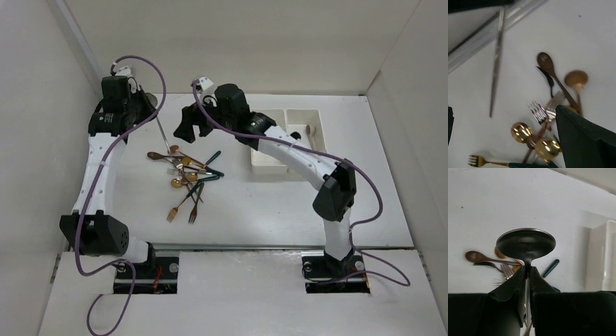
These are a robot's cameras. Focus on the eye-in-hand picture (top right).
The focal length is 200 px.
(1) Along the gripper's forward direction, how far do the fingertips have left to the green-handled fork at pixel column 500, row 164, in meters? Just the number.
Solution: 0.056
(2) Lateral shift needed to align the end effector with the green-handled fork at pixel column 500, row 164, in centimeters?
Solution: 1.7 to the left
